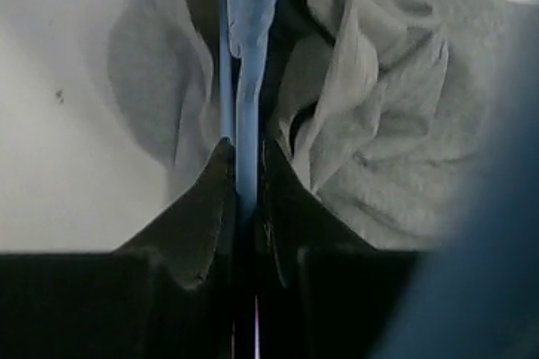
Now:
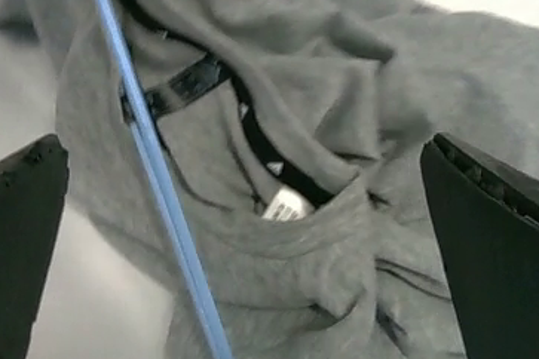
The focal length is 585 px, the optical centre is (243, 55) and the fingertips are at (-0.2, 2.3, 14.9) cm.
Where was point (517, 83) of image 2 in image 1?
[484, 53]
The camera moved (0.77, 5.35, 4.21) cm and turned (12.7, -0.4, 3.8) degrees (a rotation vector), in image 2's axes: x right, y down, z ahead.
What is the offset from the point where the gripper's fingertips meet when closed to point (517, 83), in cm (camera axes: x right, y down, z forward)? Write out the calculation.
In image 1: (484, 53)
Lens distortion: small
With the camera's turn undone = (484, 53) rotated by (-12.7, 0.4, -3.8) degrees = (498, 168)
Parallax in y = 168 - 83 = 85 px
Pixels from centre = 168 - 55 = 113 px
Depth = (focal length × move down - pixels from centre × move ahead) / parallax = (585 × 5.35 - 113 × 4.21) / 85 = (3129.75 - 475.73) / 85 = 2654.02 / 85 = 31.2 cm
Right of the camera ≈ 14.8 cm
Down from the camera ≈ 1.6 cm
Offset = (right, down, depth) - fingertips = (14.8, 1.6, 31.2) - (-0.2, 2.3, 14.9) = (15.0, -0.7, 16.3) cm
Between the fingers? no
